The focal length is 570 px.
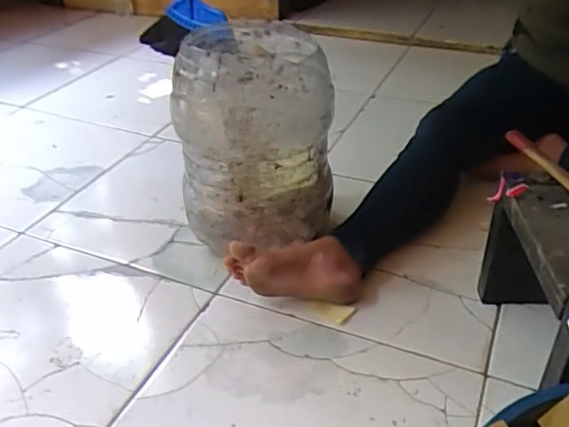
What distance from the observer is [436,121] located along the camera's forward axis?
1032 mm

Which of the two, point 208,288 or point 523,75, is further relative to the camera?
point 523,75

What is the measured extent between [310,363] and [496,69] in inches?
29.25

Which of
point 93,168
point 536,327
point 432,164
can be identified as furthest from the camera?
point 93,168

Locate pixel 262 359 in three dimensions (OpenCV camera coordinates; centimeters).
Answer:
(-2.9, 19.6, 76.1)

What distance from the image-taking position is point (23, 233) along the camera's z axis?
3.398 feet

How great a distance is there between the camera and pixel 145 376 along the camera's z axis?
29.30 inches

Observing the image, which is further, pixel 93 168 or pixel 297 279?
pixel 93 168

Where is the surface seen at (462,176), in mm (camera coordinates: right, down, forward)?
(319, -67, 1016)

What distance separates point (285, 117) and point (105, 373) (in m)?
0.424

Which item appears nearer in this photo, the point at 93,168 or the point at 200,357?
the point at 200,357

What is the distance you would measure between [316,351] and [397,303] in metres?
0.155

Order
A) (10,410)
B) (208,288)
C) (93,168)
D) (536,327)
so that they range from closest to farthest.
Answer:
1. (10,410)
2. (536,327)
3. (208,288)
4. (93,168)

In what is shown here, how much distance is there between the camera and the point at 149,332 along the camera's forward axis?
0.808 metres

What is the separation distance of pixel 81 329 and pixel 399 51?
1.312m

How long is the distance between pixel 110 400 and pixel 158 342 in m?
0.104

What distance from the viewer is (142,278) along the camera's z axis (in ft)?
2.998

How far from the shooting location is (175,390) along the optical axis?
0.721 metres

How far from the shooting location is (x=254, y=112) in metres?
0.752

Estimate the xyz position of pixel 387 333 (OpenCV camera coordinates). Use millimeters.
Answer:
(144, 168, 789)

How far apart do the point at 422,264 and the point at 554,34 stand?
1.703 ft

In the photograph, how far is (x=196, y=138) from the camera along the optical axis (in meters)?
0.791

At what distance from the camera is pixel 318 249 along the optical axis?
821 mm
